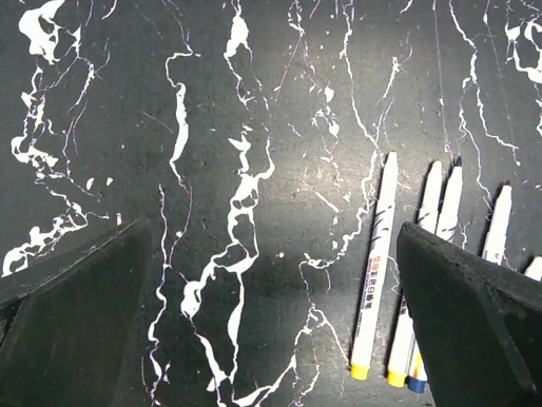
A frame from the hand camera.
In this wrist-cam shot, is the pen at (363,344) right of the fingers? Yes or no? yes
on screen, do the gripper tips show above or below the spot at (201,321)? above
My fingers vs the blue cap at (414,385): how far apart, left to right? right: 7.8 cm
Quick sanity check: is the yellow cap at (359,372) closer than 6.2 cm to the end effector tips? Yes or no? no
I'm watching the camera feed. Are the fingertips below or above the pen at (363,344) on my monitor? above
